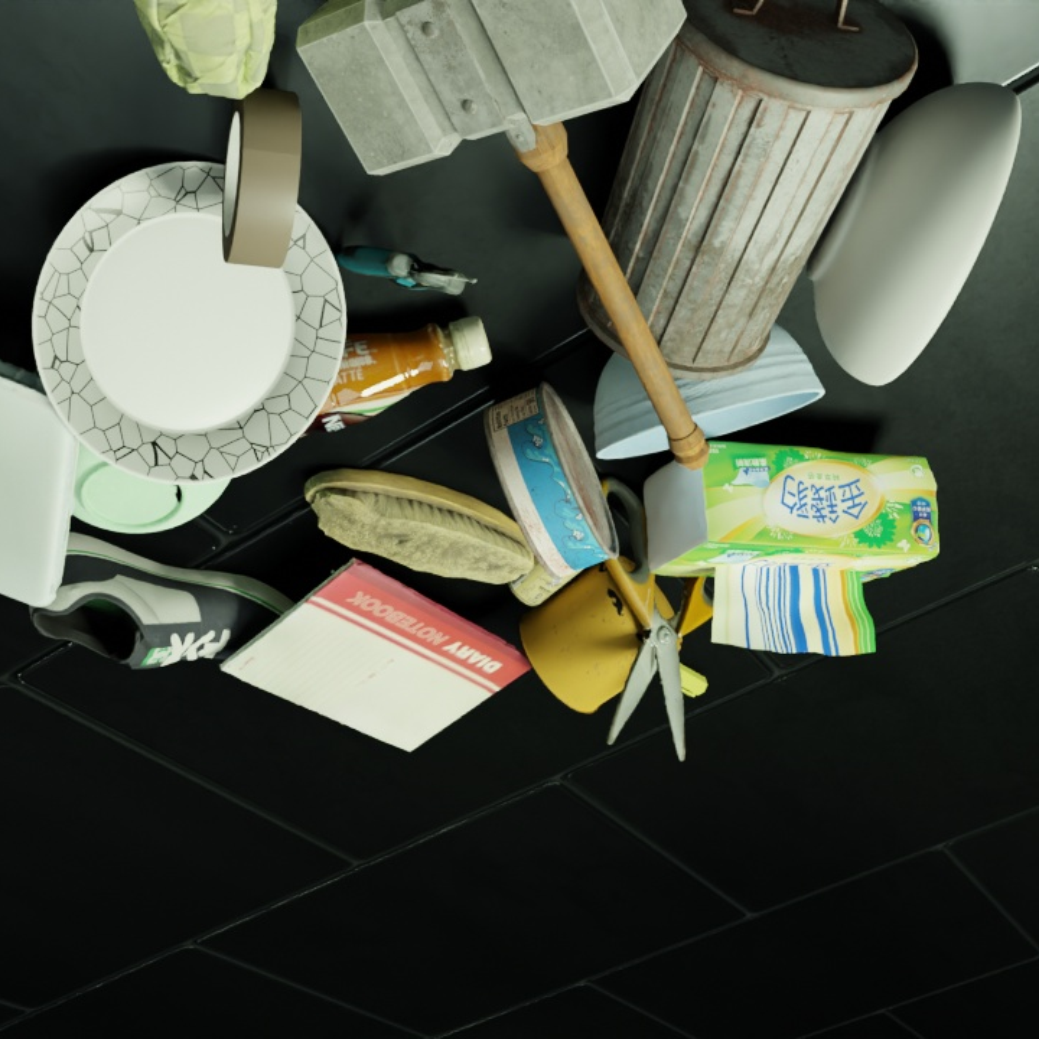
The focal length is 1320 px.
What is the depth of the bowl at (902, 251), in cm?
76.2
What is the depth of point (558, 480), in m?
0.883
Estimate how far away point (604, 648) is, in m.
1.038
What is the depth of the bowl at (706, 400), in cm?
86.7
